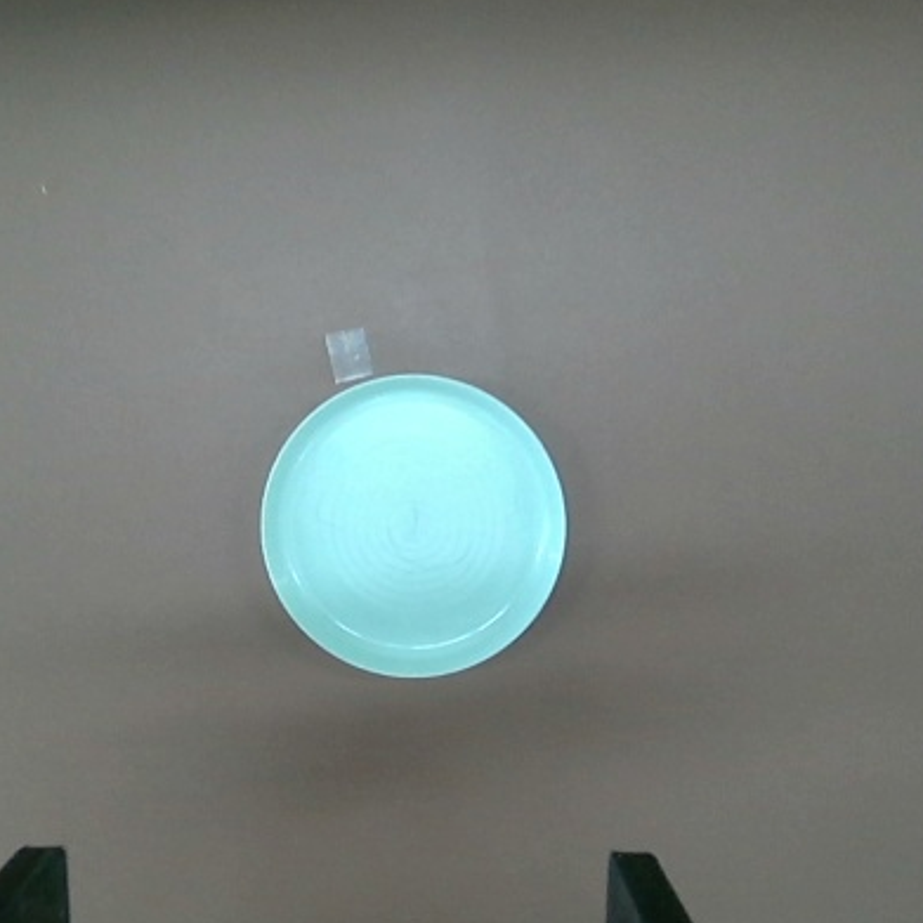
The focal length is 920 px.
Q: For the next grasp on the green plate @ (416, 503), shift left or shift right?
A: right
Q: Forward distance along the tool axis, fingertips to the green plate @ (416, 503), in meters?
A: 0.406
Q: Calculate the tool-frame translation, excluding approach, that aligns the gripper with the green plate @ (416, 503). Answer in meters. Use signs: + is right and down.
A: [0.020, -0.041]
